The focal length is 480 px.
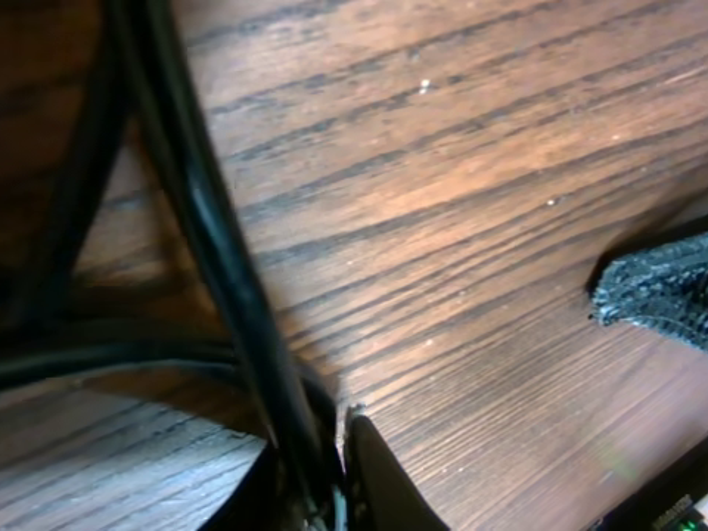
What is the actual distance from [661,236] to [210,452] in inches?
4.78

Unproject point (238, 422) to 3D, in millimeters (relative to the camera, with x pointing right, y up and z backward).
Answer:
(-21, -28, -85)

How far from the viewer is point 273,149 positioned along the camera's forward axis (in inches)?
2.37

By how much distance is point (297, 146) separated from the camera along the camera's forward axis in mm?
62

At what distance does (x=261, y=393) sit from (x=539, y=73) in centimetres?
6.7

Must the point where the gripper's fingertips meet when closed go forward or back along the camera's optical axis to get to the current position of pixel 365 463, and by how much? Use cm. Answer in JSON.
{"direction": "back", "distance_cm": 2.5}

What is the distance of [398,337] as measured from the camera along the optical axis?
9.7 centimetres

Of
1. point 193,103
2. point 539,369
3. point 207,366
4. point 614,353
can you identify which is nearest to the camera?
point 193,103

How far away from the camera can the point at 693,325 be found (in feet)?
0.451

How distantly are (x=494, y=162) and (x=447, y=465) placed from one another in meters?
0.104

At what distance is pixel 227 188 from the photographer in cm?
6.0

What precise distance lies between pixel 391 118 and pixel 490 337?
7.0 centimetres

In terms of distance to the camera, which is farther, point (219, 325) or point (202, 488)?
point (202, 488)

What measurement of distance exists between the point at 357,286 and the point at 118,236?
4.0cm

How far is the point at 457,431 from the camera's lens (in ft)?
0.459

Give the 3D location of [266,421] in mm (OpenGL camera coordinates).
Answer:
(-14, -25, -77)

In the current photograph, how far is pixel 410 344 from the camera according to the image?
0.101 metres

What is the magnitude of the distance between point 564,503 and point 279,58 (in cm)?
29.7

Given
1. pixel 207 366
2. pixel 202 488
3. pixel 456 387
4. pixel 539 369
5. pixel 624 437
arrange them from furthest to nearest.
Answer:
pixel 624 437, pixel 539 369, pixel 456 387, pixel 202 488, pixel 207 366

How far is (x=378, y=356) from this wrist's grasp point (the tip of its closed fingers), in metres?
0.019

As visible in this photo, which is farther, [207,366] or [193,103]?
[207,366]

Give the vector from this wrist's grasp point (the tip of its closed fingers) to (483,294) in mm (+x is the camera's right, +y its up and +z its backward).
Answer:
(34, 28, -11)

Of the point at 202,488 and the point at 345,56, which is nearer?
the point at 345,56

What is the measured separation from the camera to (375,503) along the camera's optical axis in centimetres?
6.0

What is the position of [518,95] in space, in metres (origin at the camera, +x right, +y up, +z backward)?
(0.026, 0.027, -0.078)

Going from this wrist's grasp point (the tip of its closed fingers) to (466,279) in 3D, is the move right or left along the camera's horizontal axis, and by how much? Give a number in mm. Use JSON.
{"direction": "right", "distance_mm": 29}

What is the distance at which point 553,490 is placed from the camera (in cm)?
24.3
